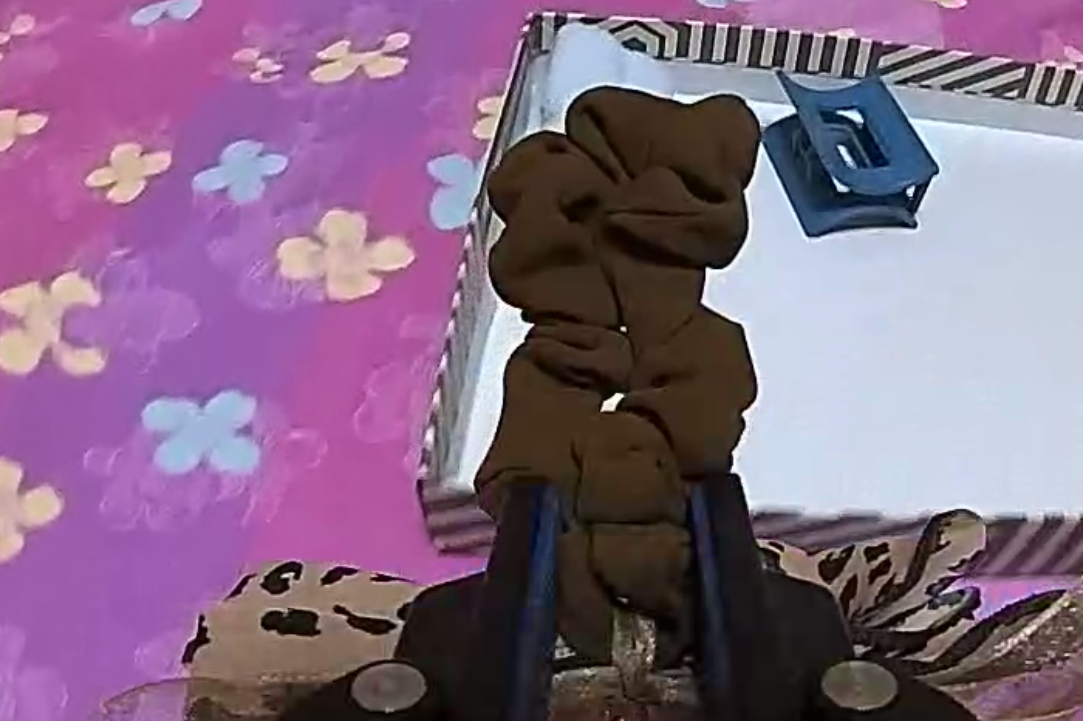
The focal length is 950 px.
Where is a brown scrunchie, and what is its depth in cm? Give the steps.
Location: (616, 209)
Endpoints: (506, 370), (753, 379)
Size in pixels = √((753 − 506)² + (379 − 370)²) = 247 px
True size ≈ 3.5 cm
Depth = focal length × true size / size in pixels = 950 × 3.5 / 247 = 13.5 cm
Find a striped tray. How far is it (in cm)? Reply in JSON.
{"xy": [1020, 342], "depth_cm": 31.6}
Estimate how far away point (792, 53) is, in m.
0.39
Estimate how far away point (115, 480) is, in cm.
25.3
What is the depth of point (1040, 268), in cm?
34.4
